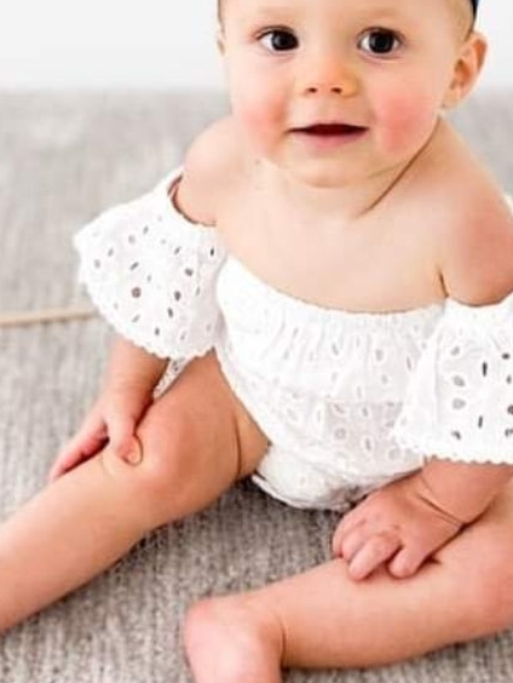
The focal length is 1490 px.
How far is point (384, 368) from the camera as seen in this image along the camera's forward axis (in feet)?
2.97

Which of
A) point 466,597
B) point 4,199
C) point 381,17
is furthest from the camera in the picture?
point 4,199

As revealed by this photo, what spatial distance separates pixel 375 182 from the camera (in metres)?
0.86

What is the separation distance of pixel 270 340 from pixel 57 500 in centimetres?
17

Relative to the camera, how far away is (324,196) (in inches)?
34.5

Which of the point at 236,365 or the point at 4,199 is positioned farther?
the point at 4,199

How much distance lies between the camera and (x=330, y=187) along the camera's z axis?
0.83 metres

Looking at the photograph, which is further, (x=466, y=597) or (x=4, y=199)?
(x=4, y=199)

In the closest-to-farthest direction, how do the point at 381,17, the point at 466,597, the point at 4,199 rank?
the point at 381,17
the point at 466,597
the point at 4,199

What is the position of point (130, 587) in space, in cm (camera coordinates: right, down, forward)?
(-8, 16, 98)

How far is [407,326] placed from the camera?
897mm

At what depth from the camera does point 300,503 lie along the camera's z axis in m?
1.03

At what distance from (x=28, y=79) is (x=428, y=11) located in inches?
32.7

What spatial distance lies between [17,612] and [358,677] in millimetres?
216

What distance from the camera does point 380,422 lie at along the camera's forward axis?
3.06ft

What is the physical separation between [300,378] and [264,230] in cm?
9

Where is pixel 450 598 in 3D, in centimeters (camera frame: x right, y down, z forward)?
(12, 16, 92)

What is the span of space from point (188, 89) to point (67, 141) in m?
0.17

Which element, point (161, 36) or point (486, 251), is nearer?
point (486, 251)

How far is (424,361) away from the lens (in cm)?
88

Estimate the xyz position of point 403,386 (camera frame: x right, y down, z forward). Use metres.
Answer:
(0.09, 0.03, 0.91)

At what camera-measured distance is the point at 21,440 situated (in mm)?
1098

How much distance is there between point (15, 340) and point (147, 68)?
45 centimetres
